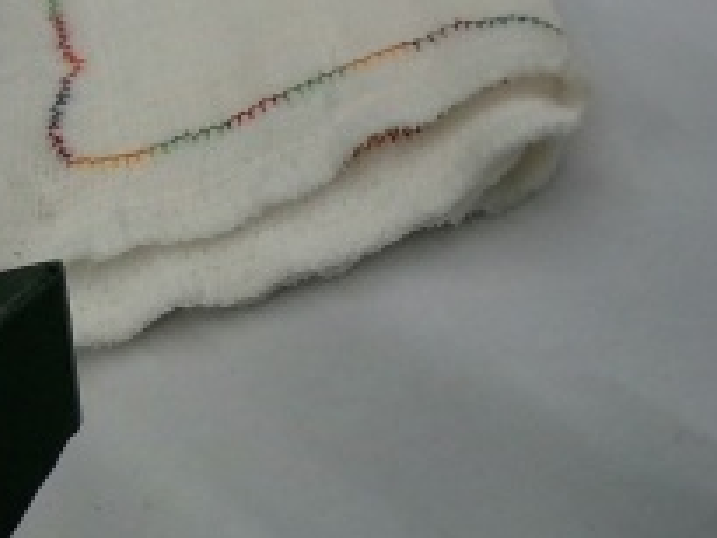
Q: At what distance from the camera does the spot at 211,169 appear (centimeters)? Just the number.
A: 15
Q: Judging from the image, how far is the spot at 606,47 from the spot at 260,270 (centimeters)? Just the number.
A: 9
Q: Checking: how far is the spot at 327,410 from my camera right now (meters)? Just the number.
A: 0.14
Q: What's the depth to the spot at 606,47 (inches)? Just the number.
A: 7
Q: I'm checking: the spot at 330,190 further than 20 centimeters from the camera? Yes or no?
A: No.
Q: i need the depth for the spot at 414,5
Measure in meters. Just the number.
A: 0.16
